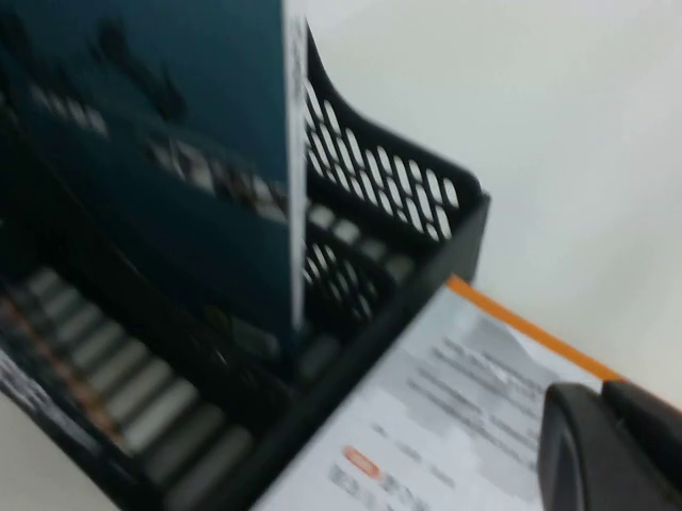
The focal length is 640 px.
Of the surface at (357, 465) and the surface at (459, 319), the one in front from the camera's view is the surface at (357, 465).
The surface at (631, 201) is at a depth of 21.1in.
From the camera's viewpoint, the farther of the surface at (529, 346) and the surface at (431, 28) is the surface at (431, 28).
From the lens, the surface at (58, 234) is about 16.2in away.
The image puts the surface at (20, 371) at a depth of 12.5in.
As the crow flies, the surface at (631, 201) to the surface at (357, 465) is 13.7in.
